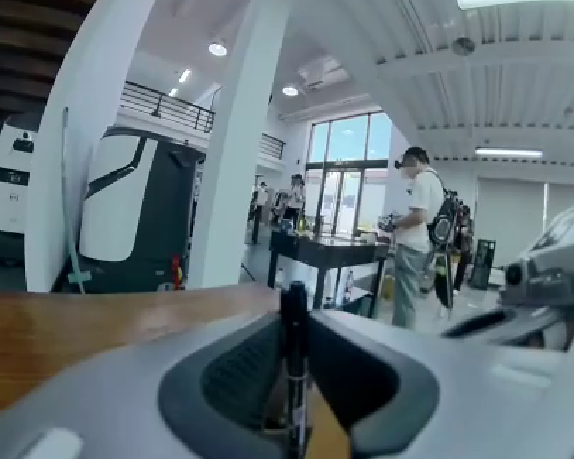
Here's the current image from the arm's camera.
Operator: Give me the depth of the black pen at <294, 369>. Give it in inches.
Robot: about 4.3 in
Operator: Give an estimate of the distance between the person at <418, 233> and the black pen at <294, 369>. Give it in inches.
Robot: about 60.1 in
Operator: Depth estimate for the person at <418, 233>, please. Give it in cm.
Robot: about 134.1 cm
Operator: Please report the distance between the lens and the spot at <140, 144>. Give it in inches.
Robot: about 40.8 in
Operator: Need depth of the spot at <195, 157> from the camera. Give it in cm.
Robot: about 124.9 cm
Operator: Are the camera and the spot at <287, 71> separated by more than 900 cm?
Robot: no
